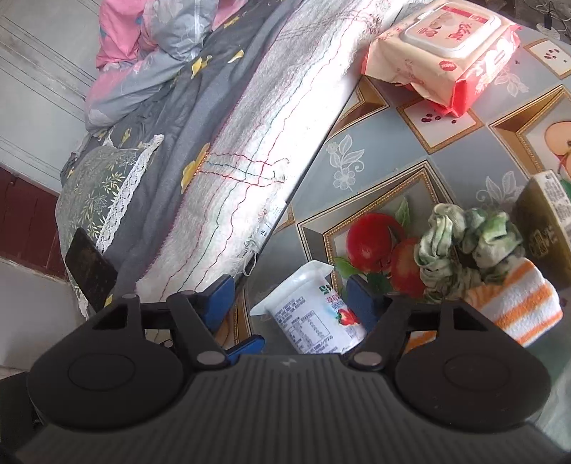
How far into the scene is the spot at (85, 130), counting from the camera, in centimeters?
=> 178.6 centimeters.
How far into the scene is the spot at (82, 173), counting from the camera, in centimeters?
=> 50.2 centimeters.
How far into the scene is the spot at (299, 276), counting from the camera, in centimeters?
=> 17.8 centimeters.
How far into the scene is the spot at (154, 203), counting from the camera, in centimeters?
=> 31.5 centimeters.
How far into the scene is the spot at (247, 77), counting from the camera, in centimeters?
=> 35.4 centimeters.
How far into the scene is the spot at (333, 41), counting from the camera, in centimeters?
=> 25.4 centimeters.
